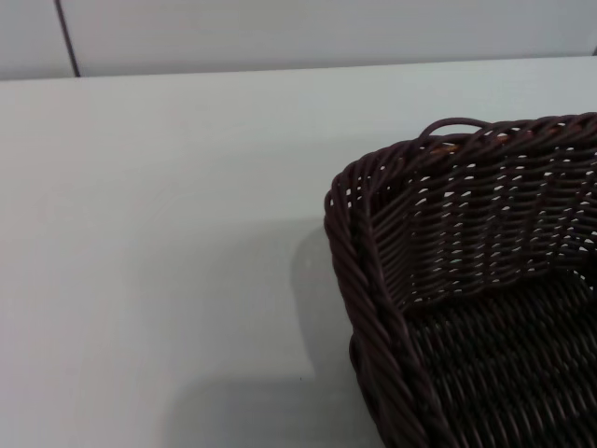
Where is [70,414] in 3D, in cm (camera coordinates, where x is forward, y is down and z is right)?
(29.2, 9.6, -11.3)

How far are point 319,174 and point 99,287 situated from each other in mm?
169

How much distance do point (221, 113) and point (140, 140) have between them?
67mm

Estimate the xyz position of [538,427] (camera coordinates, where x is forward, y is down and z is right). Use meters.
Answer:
(0.289, 0.102, 0.124)

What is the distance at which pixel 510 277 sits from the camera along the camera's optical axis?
342 millimetres

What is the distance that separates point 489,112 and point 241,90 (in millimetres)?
201

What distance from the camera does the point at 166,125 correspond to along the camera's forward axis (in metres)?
0.436

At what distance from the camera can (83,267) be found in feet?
1.144

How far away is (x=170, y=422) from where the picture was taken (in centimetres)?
29.1

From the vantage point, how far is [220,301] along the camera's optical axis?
0.337m

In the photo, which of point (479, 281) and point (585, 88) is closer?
point (479, 281)

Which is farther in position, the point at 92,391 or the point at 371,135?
the point at 371,135

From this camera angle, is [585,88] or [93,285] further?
[585,88]

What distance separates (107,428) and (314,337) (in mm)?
118

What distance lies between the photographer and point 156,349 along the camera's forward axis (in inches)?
12.44

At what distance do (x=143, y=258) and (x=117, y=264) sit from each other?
1.6 centimetres

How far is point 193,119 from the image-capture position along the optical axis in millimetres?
442

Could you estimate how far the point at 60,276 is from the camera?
34.4 cm

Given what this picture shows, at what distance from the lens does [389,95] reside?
471 mm

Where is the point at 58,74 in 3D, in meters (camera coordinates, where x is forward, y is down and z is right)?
(0.491, -0.131, -0.200)

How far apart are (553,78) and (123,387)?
0.423 metres
